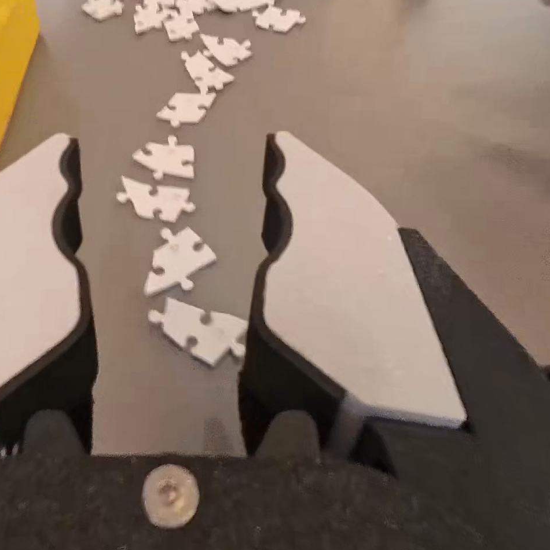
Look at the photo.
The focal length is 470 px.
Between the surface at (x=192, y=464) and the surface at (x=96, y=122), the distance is 27.4 cm.
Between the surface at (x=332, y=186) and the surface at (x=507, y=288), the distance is 17.5 cm.
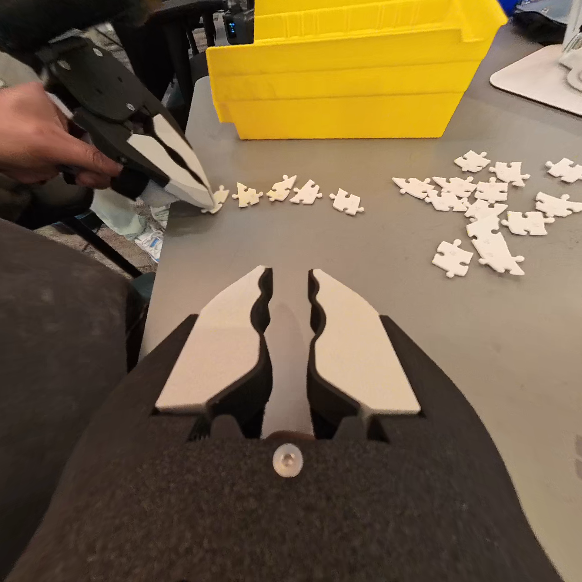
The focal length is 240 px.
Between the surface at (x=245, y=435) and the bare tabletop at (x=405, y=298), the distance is 16.1 cm.
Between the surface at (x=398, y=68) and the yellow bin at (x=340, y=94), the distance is 6.1 cm.
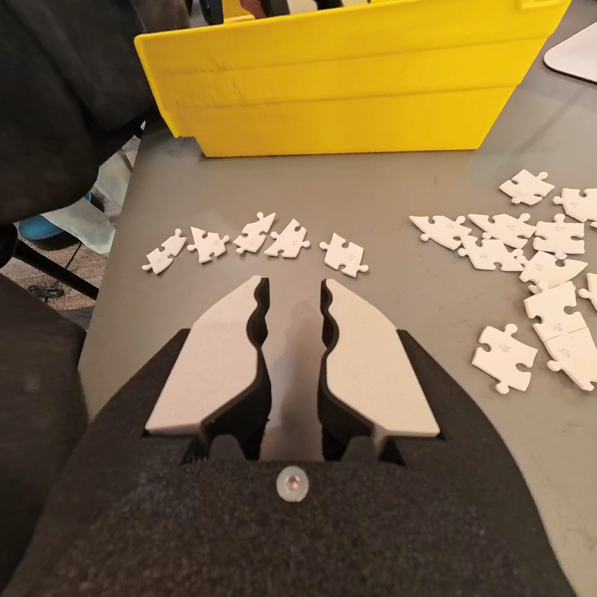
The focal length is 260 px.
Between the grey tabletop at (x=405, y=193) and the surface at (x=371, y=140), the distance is 6.2 cm.
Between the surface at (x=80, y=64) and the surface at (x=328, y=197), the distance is 22.7 cm.
